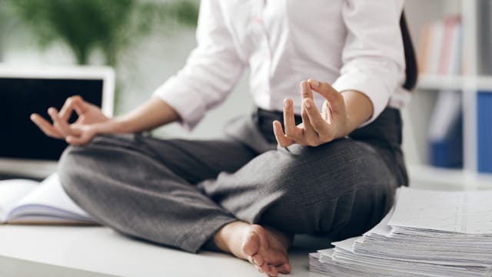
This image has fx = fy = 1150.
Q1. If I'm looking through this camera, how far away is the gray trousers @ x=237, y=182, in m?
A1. 2.302 m or so.

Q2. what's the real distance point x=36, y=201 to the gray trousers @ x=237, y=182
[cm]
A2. About 52.1 cm.

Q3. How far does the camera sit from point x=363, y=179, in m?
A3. 2.208 m.

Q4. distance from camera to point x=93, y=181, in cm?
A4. It's roughly 244.0 cm from the lens.

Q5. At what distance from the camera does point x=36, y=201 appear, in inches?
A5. That's 100.8 in.

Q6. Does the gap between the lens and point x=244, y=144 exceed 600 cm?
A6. no

